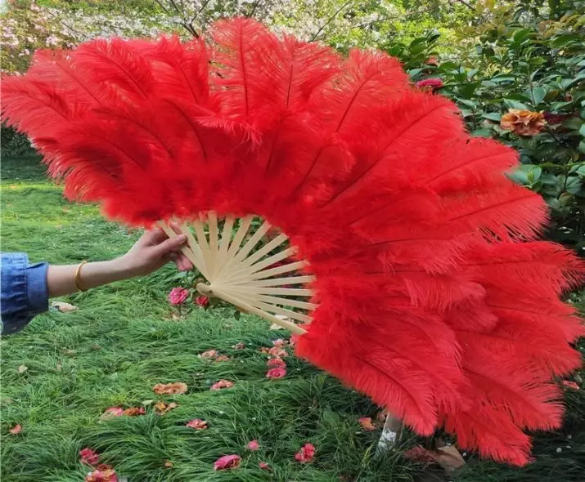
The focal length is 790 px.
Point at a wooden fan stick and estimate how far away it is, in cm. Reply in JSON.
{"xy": [249, 308], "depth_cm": 128.0}
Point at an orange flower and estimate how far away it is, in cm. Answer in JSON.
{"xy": [523, 122], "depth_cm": 153.3}
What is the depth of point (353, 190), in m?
1.231
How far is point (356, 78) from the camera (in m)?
1.204
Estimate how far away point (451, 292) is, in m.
1.221
